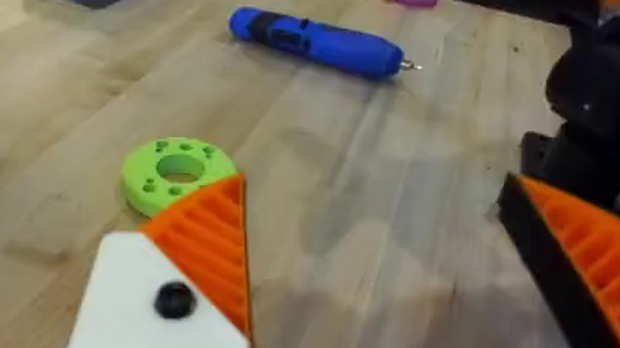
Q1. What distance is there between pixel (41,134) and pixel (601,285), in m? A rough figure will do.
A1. 0.44 m

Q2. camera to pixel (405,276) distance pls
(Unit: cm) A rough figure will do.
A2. 40 cm

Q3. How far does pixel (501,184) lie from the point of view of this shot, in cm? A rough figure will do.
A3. 52 cm

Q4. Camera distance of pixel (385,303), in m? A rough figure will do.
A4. 0.38 m

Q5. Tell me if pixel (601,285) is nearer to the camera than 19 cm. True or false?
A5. true

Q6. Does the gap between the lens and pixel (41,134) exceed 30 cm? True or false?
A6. true

